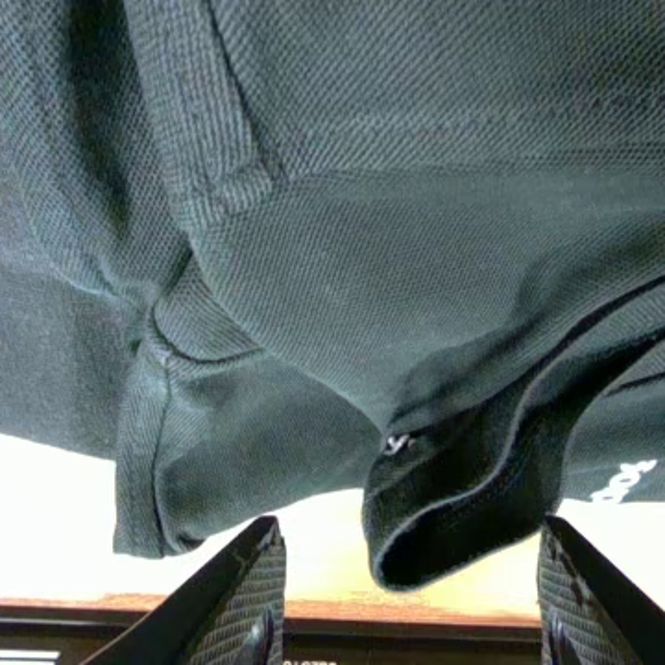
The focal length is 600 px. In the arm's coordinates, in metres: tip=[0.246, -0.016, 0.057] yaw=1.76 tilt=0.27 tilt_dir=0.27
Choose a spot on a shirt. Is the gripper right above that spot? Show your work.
Shirt: at (471, 222)
Spot straight below the gripper: (409, 352)
Offset right in the picture ≈ 0.011 m
Offset up in the picture ≈ 0.034 m
Picture right, in the arm's axes = (cos(yaw), sin(yaw)) = (cos(1.76), sin(1.76)) = (-0.188, 0.982)
Picture up, in the arm's axes = (-sin(yaw), cos(yaw)) = (-0.982, -0.188)
Move = offset right × picture right + offset up × picture up = 0.011 × (-0.188, 0.982) + 0.034 × (-0.982, -0.188) = (-0.035, 0.004) m
New position = tip + move = (0.246, -0.016) + (-0.035, 0.004) = (0.211, -0.012) m
Length of the move = √((-0.035)² + 0.004²) = 0.035 m
Lined up (within 0.02 m)? 0.035 ≥ 0.02, so no
